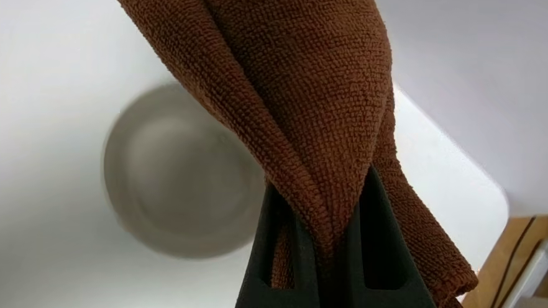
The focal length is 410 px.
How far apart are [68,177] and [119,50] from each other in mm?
107

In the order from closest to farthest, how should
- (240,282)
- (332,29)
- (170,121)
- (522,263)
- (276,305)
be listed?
1. (276,305)
2. (332,29)
3. (170,121)
4. (240,282)
5. (522,263)

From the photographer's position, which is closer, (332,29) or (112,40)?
(332,29)

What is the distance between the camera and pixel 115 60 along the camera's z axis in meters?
0.323

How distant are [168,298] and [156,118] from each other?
130 mm

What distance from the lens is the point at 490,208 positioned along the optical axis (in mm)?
407

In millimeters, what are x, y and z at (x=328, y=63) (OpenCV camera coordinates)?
(14, -23, 107)

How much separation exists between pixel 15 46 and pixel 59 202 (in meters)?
0.120

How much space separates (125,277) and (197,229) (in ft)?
0.225

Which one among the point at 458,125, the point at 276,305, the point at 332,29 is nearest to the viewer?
the point at 276,305

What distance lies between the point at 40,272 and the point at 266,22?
24.9 cm

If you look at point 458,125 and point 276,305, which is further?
point 458,125

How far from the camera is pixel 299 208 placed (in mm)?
96

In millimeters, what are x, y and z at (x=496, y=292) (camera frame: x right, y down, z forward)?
(830, 515, 1450)

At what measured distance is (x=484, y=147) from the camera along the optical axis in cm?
39.1

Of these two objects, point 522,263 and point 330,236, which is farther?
point 522,263

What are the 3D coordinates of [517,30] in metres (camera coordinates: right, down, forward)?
(0.171, -0.087, 0.285)

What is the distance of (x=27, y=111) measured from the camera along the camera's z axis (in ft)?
0.959

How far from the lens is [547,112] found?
31.9 centimetres

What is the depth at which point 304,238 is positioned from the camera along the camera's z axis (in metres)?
0.094

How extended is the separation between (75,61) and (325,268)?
0.289 meters

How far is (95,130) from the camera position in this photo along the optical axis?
0.998 feet

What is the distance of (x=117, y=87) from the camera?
31.8 cm
